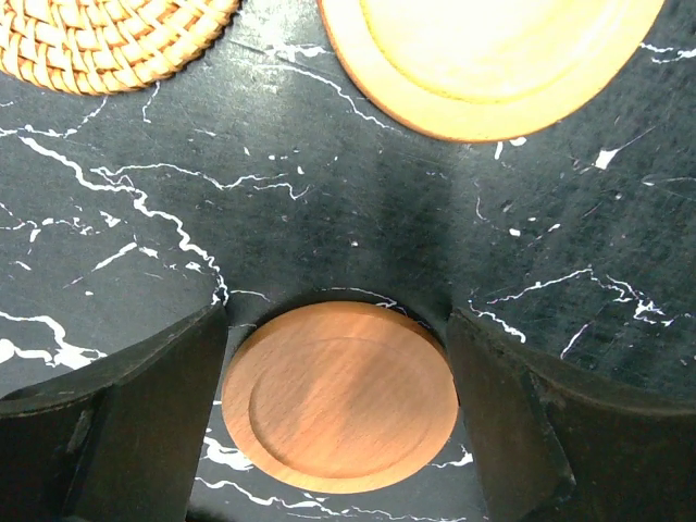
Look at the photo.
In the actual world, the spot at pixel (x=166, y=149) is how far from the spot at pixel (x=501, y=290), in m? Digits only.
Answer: 0.119
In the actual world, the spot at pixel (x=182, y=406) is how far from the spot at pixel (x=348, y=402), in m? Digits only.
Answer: 0.066
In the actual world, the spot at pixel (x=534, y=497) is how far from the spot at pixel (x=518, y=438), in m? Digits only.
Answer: 0.011
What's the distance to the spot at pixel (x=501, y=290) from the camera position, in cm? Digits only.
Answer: 14.9
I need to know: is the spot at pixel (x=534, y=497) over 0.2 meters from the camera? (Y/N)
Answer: N.
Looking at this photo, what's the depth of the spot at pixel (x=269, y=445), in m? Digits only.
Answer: 0.165
